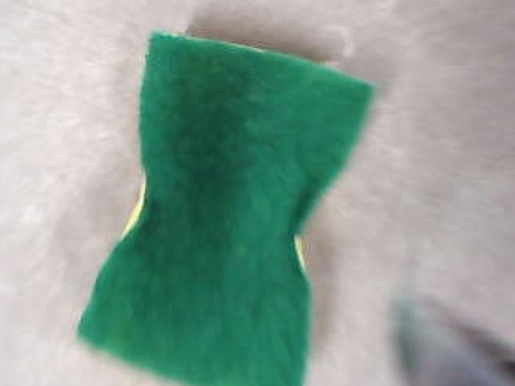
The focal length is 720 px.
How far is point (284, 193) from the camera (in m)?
0.210
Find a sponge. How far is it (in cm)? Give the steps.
Position in the image: (247, 128)
Edge pixels: (185, 382), (267, 51)
Apparent span = sqrt((267 - 185)^2 + (382 - 51)^2) = 341 px
True span ≈ 9.9 cm
Depth = focal length * true span / apparent span = 720 * 9.9 / 341 = 20.9 cm
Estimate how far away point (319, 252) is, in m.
0.241
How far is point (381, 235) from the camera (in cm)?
24.1
